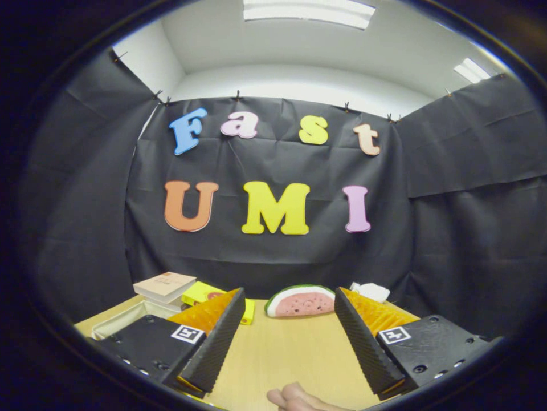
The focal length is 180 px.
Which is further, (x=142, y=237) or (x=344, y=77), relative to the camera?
(x=344, y=77)

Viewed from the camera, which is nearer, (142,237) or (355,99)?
(142,237)

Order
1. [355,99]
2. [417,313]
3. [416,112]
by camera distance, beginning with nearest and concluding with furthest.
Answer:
[417,313], [416,112], [355,99]

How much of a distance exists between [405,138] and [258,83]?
4.277 ft

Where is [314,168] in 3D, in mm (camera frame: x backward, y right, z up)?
(-1036, 237, 248)

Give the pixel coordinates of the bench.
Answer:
(281, 348)

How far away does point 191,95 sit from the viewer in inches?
45.04

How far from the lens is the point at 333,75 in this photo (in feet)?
4.085

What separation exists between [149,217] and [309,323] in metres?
1.053

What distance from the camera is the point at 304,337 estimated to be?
0.436 metres

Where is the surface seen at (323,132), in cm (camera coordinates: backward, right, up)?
(-108.5, 31.2, 55.6)

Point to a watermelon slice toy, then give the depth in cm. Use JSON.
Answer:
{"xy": [300, 301], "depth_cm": 58.8}

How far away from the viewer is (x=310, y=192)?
3.319 ft

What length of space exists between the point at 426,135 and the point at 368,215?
0.854m

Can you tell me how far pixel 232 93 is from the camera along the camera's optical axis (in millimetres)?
1150

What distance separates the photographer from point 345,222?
0.978 metres

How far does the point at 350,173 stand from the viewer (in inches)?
41.00

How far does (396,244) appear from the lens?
963 millimetres

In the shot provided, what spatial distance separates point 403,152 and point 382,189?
489 mm
